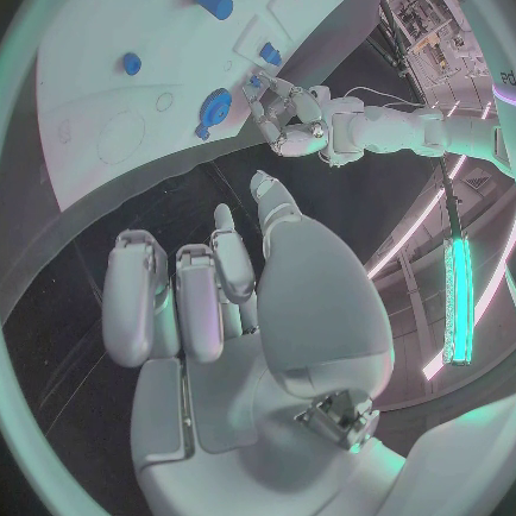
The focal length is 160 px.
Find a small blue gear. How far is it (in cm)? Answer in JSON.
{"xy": [215, 106], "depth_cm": 21.6}
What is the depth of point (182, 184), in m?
0.812
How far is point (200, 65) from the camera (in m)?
0.144
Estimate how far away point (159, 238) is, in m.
0.633
